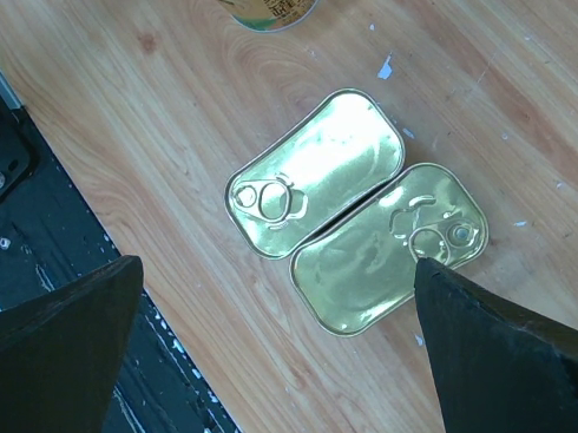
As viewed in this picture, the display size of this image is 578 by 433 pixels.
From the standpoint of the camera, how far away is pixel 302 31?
0.968 ft

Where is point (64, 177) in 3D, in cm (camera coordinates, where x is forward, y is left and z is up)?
(35.7, 17.5, 3.0)

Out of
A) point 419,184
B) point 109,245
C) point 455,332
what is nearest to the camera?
point 455,332

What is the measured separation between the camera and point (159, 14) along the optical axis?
32.8 centimetres

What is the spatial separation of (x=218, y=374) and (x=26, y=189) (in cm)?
21.2

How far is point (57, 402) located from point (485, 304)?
9.6cm

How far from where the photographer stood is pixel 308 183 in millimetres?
246

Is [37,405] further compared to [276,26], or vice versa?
[276,26]

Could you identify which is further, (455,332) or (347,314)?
(347,314)

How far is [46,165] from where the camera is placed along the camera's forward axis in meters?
0.36

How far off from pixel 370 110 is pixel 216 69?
131 millimetres

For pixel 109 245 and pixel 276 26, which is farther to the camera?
pixel 109 245

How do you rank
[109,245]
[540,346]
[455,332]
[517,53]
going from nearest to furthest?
1. [540,346]
2. [455,332]
3. [517,53]
4. [109,245]

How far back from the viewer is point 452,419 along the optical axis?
11.5 cm

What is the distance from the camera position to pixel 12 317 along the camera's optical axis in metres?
0.10

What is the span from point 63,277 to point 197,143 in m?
0.15

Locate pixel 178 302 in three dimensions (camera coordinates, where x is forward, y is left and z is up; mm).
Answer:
(327, 78, -61)

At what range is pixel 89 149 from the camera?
349 millimetres

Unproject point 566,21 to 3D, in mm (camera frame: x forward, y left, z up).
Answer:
(248, -154, 108)

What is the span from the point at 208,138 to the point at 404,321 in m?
0.18

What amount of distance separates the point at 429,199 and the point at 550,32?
0.408 feet

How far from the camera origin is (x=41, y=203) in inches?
14.26

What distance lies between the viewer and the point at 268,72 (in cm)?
30.3
